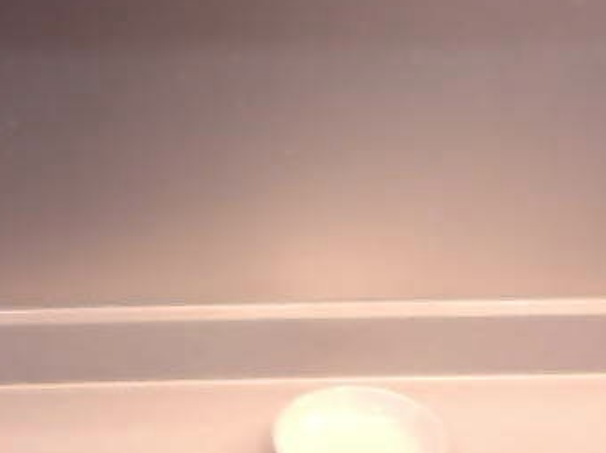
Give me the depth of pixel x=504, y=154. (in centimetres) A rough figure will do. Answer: 54
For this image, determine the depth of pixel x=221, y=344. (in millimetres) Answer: 566
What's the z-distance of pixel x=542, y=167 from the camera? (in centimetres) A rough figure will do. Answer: 55
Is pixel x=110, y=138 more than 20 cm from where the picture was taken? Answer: yes
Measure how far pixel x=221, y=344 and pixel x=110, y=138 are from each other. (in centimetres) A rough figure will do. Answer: 16
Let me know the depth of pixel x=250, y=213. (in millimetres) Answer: 547
